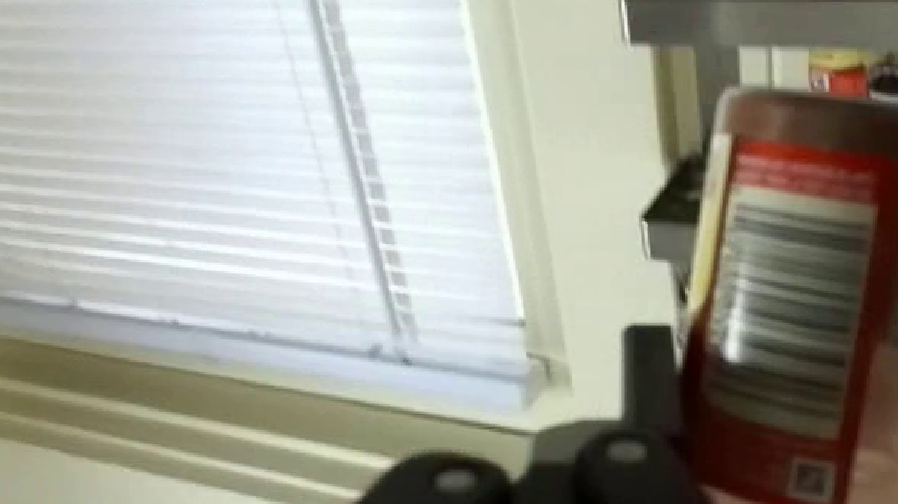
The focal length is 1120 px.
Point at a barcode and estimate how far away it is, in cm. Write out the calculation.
Position in the image: (793, 311)
Endpoints: (767, 425), (803, 195)
Apparent span = sqrt((803 - 767)^2 + (425 - 195)^2) = 233 px
Real span: about 3.0 cm
Depth = focal length * real span / apparent span = 1120 * 3.0 / 233 = 14.4 cm
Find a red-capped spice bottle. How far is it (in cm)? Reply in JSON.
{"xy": [843, 279], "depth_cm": 14.2}
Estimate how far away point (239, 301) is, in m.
1.036
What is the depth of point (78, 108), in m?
0.989
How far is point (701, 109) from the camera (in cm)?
65.6
